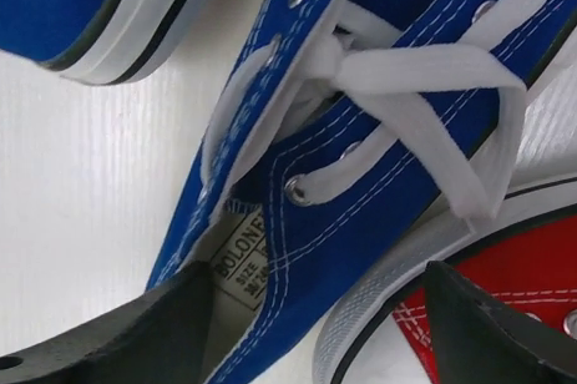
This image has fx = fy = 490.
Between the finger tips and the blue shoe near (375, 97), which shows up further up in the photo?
the blue shoe near (375, 97)
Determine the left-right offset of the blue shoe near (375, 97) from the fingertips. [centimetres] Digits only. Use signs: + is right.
+1.4
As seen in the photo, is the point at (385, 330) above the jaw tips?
no
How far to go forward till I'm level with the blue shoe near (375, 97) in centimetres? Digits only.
1.0
